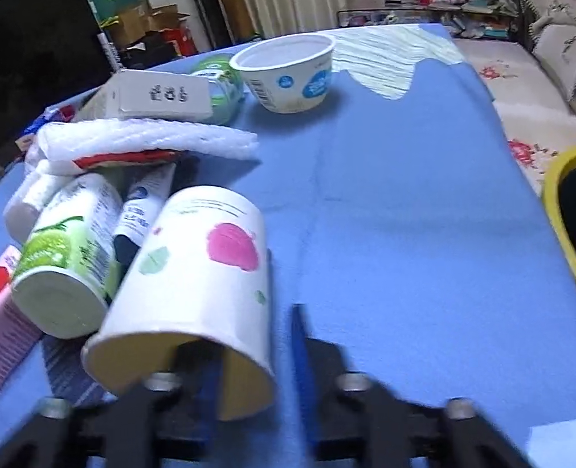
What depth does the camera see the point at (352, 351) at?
The point at (352, 351) sits about 14.4 cm away.
